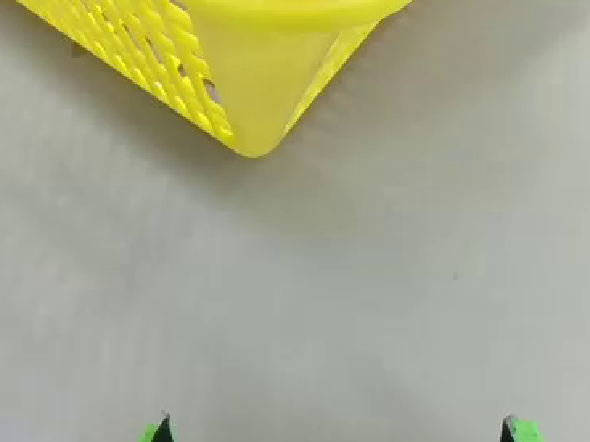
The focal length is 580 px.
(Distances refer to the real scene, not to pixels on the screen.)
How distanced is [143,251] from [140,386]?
0.195 ft

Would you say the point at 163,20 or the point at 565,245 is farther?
the point at 565,245

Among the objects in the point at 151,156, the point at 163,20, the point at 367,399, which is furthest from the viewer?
the point at 151,156

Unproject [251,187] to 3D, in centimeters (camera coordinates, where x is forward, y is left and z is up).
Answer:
(26.5, 2.0, 1.5)

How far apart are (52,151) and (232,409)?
14.6 centimetres

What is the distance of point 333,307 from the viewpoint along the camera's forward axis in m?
0.26

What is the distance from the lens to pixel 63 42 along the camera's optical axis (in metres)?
0.28

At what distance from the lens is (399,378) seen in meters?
0.25

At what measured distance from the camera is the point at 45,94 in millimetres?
270

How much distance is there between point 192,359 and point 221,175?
3.28 inches

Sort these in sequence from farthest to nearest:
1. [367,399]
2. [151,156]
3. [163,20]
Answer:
[151,156] > [367,399] > [163,20]

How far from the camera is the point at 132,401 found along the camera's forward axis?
0.24 meters

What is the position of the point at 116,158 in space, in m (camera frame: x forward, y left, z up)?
(0.264, 0.084, 0.030)

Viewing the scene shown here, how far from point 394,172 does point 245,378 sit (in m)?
0.12

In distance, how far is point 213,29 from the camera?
5.18 inches

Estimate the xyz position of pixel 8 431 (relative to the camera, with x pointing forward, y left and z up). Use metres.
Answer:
(0.230, 0.131, -0.093)

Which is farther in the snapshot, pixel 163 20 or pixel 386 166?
pixel 386 166

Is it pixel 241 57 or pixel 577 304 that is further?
pixel 577 304

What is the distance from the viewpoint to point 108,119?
269 millimetres

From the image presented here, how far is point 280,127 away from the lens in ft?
0.73

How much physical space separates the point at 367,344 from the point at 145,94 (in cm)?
15.8

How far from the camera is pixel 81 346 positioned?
0.795 feet

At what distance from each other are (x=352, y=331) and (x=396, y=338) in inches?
0.78
